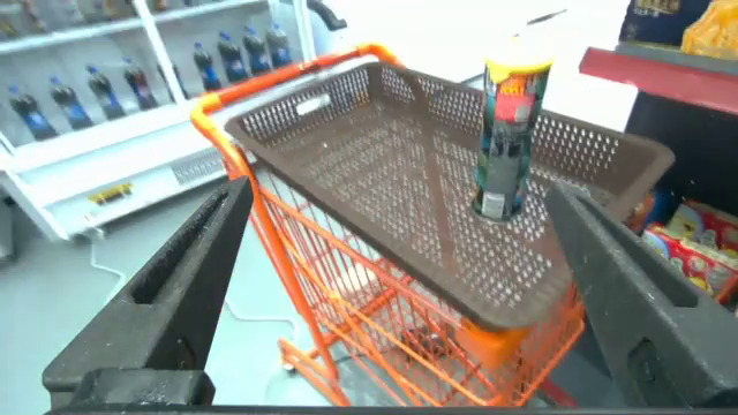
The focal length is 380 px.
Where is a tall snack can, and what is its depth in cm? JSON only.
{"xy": [516, 70], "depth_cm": 37.2}
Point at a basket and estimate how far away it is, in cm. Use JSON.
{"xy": [400, 261], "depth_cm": 36.1}
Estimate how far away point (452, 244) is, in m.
0.483
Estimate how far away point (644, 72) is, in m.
0.553
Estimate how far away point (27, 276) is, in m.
1.564
